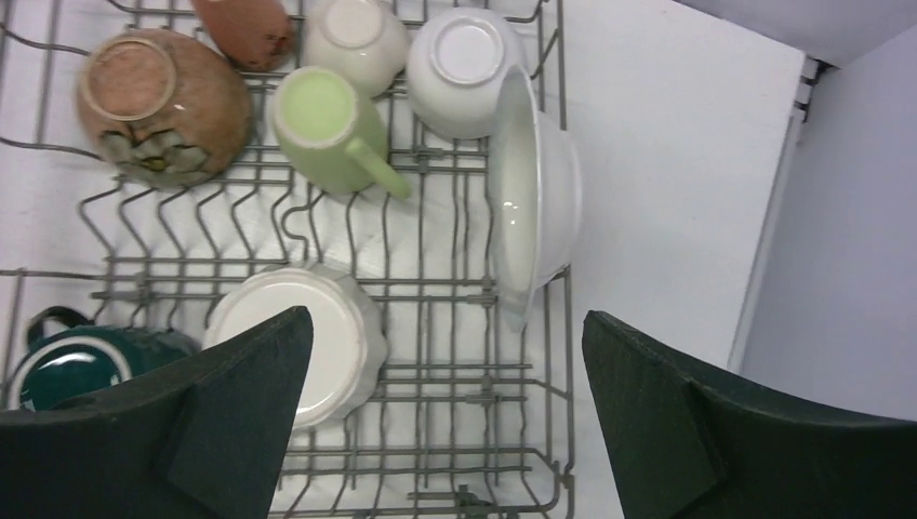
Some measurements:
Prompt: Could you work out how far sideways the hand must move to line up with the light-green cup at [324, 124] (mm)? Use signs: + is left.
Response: +82

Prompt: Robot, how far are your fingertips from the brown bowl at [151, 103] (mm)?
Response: 320

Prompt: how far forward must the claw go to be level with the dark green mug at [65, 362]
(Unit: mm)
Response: 55

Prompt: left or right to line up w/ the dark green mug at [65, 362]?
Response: left

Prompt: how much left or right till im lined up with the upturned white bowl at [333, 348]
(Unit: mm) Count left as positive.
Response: +86

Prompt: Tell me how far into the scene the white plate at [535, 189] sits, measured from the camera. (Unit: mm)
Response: 255

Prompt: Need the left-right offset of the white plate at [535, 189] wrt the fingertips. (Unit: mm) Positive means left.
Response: -47

